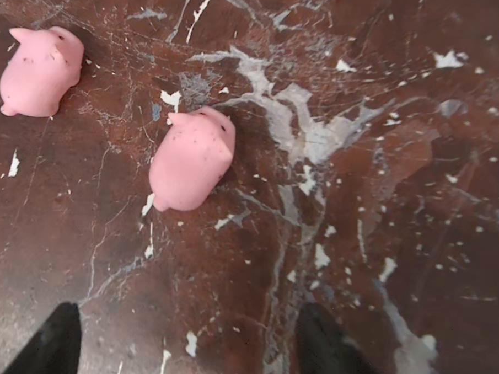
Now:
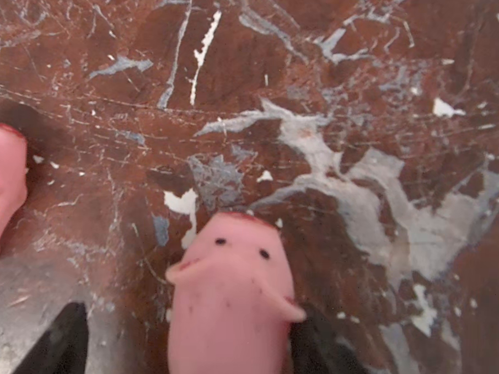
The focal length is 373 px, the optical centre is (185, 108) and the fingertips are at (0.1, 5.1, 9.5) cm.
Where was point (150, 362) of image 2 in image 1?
[137, 185]
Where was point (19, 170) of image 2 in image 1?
[79, 59]
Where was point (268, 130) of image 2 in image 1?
[231, 64]
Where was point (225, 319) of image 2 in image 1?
[190, 149]
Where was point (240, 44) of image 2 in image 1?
[223, 11]
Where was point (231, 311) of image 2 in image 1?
[195, 146]
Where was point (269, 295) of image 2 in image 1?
[219, 143]
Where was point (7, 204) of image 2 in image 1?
[71, 74]
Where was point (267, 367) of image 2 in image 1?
[207, 182]
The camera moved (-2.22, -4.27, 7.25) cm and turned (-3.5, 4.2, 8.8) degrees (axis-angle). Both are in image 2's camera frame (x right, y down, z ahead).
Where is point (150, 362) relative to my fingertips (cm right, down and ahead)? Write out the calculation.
Match in image 1: (137, 185)
Lens distortion: small
With the camera's turn undone = (137, 185) rotated by (3.5, -4.2, -8.8) degrees = (120, 171)
Parallax in y = 171 - 362 = -191 px
Pixels from centre = 171 - 108 = 63 px
Depth = (focal length · move down - pixels from centre · move ahead) / parallax = (373 · (-4.27) - 63 · 7.25) / (-191) = (-1592.71 - 456.75) / (-191) = -2049.46 / (-191) = 10.7 cm
Right of the camera ≈ -1.0 cm
Down from the camera ≈ 6.8 cm
From the fingertips = (right, down, depth) - fingertips = (-1.0, 6.8, 10.7) - (0.1, 5.1, 9.5) = (-1.1, 1.7, 1.2) cm
Would closing now pinch that exact spot? no
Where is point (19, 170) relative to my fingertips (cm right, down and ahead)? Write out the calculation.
Match in image 1: (79, 59)
Lens distortion: small, but non-square pixels can throw off triangulation
Depth ≈ 11.5 cm
Right of the camera = (x - centre x) · depth / focal length = (19 - 185) · 11.5 / 373 = -5.1 cm
Down from the camera = (y - centre y) · depth / focal length = (170 - 108) · 11.5 / 373 = 1.9 cm
From the fingertips = (right, down, depth) - fingertips = (-5.1, 1.9, 11.5) - (0.1, 5.1, 9.5) = (-5.2, -3.2, 2.0) cm
Would closing now pinch that exact spot? no
